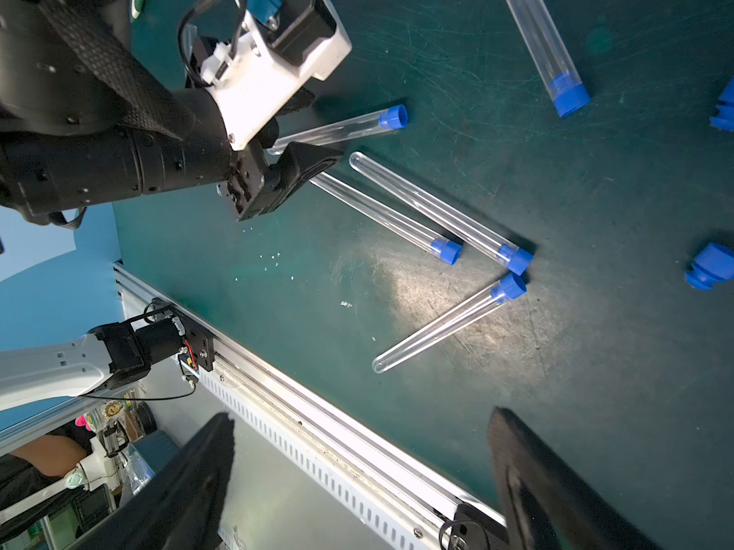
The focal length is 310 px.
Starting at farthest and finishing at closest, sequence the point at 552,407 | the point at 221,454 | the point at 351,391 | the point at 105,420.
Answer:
the point at 105,420 → the point at 351,391 → the point at 552,407 → the point at 221,454

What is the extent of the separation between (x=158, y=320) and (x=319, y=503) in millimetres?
424

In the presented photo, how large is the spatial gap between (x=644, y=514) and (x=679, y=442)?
0.058 meters

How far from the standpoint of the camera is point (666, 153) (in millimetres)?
167

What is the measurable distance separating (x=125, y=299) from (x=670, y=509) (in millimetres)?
903

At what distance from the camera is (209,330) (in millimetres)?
501

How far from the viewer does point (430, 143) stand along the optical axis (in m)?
0.231

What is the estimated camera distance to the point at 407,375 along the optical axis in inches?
11.75

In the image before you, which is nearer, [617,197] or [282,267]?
[617,197]

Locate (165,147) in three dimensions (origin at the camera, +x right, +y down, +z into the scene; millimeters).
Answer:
(-122, -72, 178)

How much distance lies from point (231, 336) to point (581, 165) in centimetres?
46.3

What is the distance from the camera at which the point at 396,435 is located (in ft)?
1.071

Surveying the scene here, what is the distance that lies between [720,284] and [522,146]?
12.2cm

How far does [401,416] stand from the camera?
31.6 cm

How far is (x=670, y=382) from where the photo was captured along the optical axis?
7.59 inches

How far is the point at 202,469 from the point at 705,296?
0.807ft

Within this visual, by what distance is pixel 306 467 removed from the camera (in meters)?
0.430

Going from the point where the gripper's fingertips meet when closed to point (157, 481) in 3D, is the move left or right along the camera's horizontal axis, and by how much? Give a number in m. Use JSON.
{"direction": "left", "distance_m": 0.048}

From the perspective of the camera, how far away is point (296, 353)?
1.269 ft

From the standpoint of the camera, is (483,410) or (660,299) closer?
(660,299)

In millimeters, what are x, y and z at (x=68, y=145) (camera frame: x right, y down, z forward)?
(-154, -62, 150)

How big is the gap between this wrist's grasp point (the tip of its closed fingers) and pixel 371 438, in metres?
0.277

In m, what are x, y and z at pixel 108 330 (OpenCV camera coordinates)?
(-0.398, 0.078, 0.463)

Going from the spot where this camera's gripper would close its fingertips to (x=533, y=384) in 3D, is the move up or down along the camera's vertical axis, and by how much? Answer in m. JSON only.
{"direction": "down", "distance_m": 0.029}

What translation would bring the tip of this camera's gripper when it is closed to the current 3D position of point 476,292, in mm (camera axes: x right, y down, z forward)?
(87, -33, 145)

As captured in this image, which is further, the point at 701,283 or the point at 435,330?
the point at 435,330

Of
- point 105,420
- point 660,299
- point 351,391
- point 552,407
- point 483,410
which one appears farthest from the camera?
point 105,420
